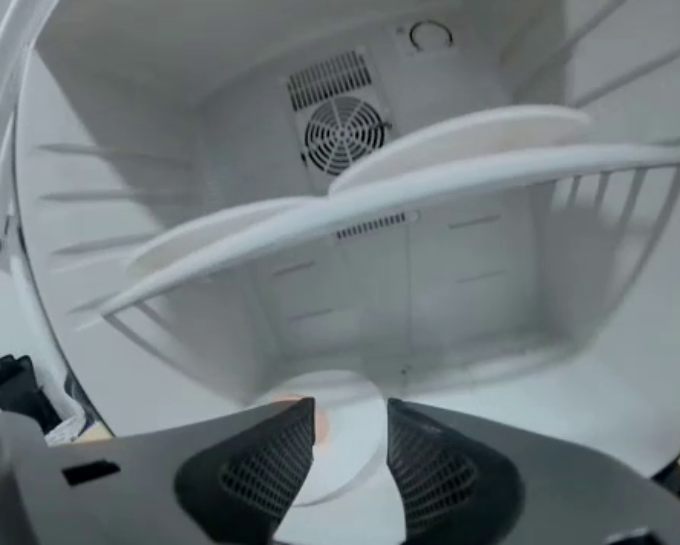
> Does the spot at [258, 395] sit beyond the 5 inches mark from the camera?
yes
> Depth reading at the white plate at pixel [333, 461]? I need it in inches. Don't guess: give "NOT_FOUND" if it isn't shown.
about 5.9 inches
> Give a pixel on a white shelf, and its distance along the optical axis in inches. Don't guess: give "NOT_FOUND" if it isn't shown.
[477, 182], 2.5 inches
